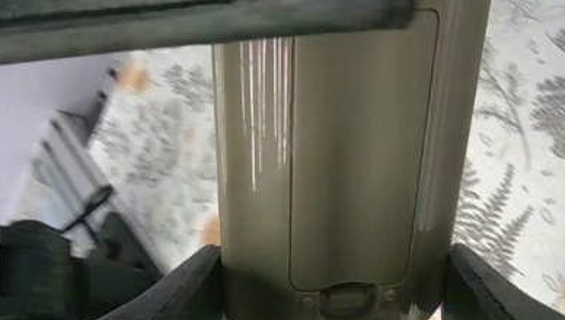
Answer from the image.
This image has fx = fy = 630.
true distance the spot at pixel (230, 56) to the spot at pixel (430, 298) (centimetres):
7
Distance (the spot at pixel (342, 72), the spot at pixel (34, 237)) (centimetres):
44
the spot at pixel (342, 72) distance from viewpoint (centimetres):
11
